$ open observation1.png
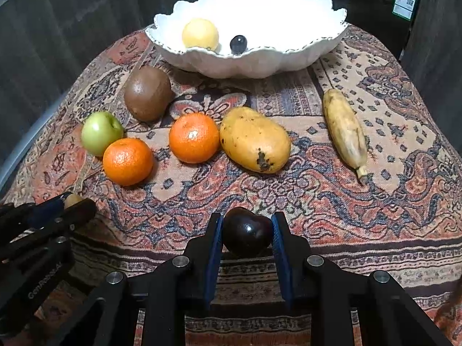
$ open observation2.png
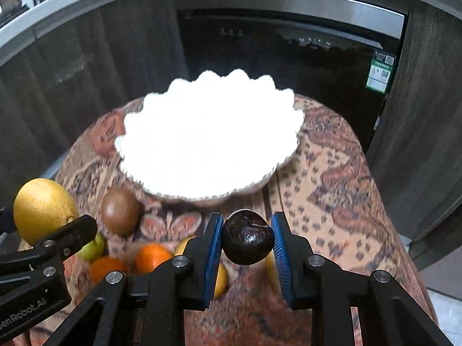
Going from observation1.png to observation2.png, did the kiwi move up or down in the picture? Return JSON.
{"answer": "down"}
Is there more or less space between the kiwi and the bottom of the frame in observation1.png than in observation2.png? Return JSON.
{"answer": "more"}
